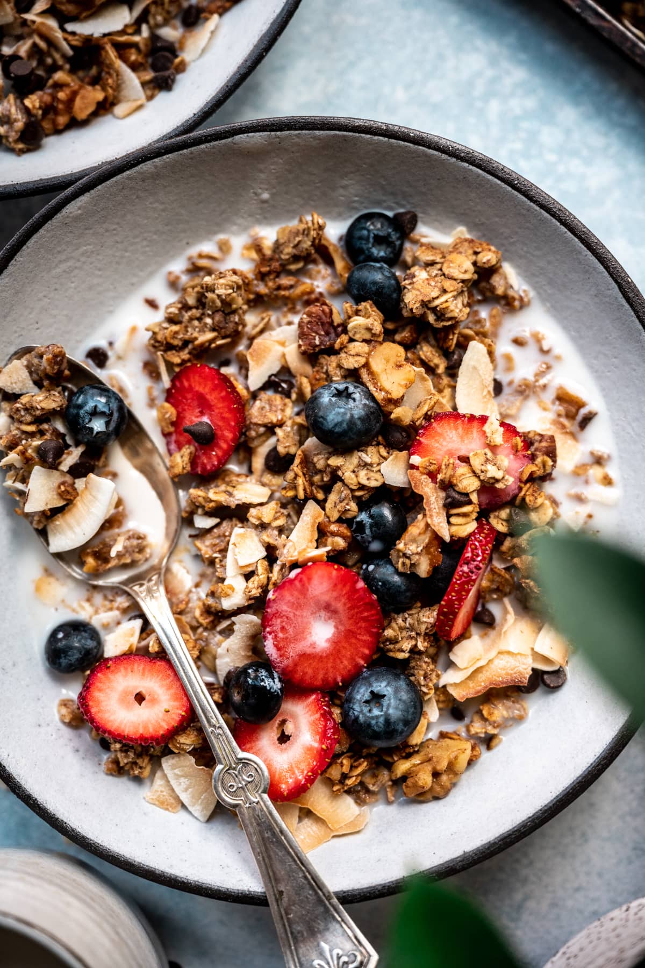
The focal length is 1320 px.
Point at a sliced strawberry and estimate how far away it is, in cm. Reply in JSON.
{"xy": [321, 625], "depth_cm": 28.8}
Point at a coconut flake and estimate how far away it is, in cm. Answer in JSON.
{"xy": [82, 515], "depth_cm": 29.7}
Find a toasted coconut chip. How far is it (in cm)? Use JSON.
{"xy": [494, 676], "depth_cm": 29.6}
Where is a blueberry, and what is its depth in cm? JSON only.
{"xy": [381, 706], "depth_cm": 28.1}
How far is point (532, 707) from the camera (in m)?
0.305
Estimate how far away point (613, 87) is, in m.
0.325
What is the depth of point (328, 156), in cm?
30.3
